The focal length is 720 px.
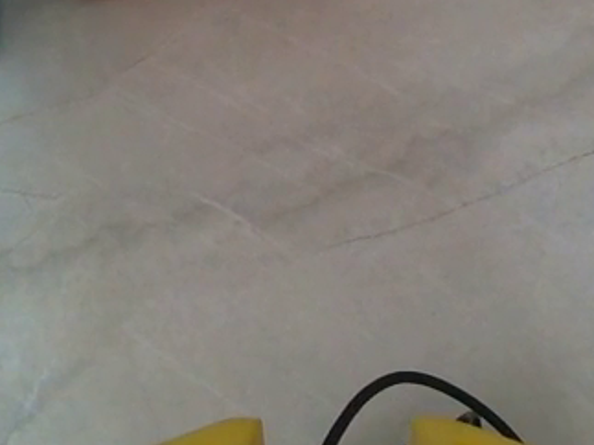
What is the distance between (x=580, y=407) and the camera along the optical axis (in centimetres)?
13.8

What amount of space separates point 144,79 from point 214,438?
0.117m

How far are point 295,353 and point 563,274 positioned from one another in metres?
0.057

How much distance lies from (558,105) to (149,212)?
0.095 m

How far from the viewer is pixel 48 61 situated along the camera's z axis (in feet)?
0.622

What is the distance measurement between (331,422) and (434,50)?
3.35 inches

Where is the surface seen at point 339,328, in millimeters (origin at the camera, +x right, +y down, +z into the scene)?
(9, 22, 153)

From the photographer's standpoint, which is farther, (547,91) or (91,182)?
(91,182)

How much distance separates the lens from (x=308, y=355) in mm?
153

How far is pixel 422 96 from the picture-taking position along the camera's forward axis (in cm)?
16.2

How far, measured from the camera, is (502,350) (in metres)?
0.144

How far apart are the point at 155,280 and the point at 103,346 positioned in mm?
18

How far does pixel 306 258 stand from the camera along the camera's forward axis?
159 millimetres

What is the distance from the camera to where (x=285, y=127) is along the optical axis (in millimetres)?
168

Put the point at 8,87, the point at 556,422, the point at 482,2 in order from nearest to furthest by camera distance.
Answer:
the point at 556,422 < the point at 482,2 < the point at 8,87

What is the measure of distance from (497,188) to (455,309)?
0.090 ft

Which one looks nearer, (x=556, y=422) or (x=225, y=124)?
(x=556, y=422)

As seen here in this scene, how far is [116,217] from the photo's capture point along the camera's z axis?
17.3 centimetres

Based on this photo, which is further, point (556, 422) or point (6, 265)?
point (6, 265)

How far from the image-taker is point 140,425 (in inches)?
6.23

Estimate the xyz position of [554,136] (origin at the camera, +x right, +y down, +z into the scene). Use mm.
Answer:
(55, -18, 152)

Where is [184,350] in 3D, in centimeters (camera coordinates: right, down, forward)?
(-2.4, 2.8, 16.0)

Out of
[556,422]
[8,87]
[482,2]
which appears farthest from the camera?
[8,87]
